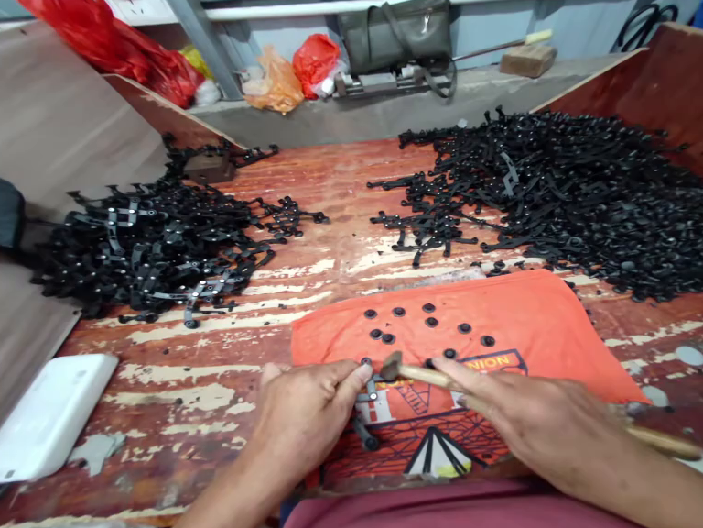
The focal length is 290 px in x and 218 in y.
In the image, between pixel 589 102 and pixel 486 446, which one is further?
pixel 589 102

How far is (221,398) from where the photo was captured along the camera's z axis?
356 mm

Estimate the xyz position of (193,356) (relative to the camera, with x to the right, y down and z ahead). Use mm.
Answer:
(-196, 156, 403)

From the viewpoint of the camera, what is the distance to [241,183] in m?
0.662

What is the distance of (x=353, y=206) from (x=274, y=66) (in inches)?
14.81

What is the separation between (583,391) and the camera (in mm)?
196

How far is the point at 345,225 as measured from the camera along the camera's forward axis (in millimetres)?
509

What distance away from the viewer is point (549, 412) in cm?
17.8

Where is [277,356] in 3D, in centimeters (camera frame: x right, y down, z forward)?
(-8.7, 15.2, 37.3)

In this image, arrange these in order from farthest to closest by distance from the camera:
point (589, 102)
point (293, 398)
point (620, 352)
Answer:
point (589, 102)
point (620, 352)
point (293, 398)

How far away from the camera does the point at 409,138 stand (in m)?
0.640

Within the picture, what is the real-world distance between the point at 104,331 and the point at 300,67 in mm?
683

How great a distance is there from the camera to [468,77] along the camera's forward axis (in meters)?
0.588

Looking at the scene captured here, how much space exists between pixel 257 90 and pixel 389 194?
0.394 m

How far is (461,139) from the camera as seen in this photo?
1.996 ft

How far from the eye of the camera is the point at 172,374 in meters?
0.392

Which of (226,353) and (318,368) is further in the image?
(226,353)

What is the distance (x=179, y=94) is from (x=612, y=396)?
0.943m

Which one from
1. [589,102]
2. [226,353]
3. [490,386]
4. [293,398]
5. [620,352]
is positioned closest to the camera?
[490,386]

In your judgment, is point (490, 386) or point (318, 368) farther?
point (318, 368)

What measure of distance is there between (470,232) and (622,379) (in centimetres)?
30.6

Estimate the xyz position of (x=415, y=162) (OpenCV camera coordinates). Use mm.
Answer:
(140, -288, 596)

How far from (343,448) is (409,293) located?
0.723 ft
